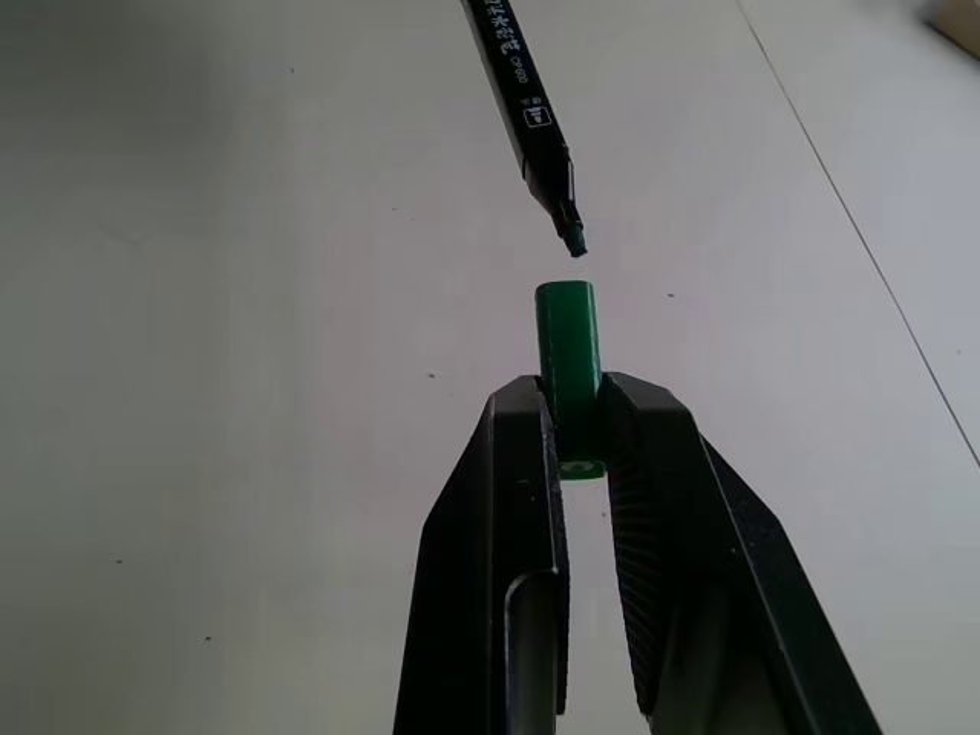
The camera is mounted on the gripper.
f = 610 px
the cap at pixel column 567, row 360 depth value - 9.8cm
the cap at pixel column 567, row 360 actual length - 3.3cm
